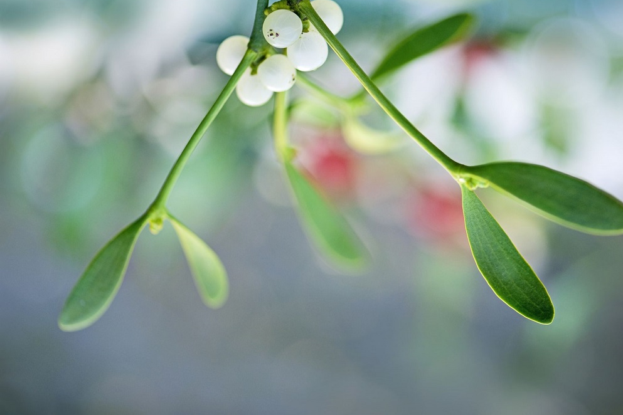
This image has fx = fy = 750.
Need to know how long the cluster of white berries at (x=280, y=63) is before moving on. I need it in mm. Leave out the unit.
28
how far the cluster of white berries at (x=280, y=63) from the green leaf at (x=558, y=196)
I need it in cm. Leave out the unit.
6.7
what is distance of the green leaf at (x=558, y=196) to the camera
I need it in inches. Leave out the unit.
6.4
